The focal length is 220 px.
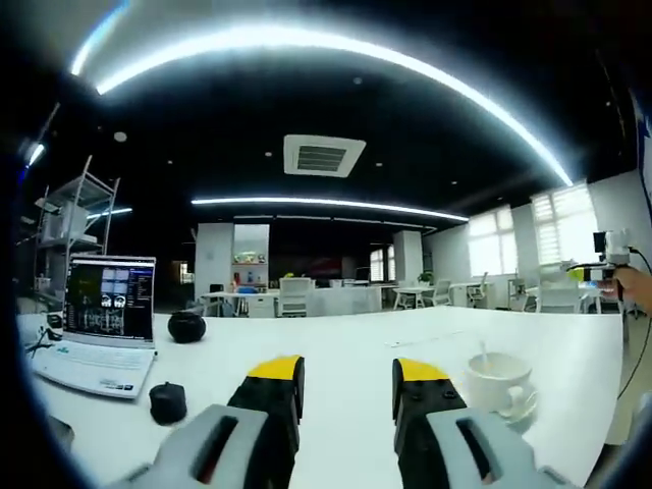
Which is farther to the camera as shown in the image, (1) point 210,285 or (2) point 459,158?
(1) point 210,285

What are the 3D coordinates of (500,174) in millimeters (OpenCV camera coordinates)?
(2697, -1417, 2694)

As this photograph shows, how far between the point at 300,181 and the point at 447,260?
174.53 inches

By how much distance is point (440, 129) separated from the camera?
1998 millimetres

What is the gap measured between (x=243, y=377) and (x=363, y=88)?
86.36 inches

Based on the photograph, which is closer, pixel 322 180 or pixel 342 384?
pixel 342 384

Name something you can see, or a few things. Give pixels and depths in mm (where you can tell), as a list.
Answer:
- white coffee cup (496, 374)
- open laptop (102, 324)
- white saucer (520, 405)
- white table (346, 357): 505 mm
- black mouse (167, 402)

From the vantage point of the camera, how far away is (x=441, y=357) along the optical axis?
1.446ft

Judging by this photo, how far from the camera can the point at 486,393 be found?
172 millimetres

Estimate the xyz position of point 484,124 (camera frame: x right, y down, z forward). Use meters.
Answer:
(1.668, -1.559, 1.724)

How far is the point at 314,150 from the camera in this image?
231.8 cm

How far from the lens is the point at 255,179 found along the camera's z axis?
311.8 cm

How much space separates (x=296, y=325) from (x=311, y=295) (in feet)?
1.128

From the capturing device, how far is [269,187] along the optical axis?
3.438 meters

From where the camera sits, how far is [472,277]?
4.676 meters

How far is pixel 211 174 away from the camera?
2748 mm

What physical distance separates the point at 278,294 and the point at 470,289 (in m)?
3.827

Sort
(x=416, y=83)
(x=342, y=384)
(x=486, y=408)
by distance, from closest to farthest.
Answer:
(x=486, y=408) → (x=342, y=384) → (x=416, y=83)
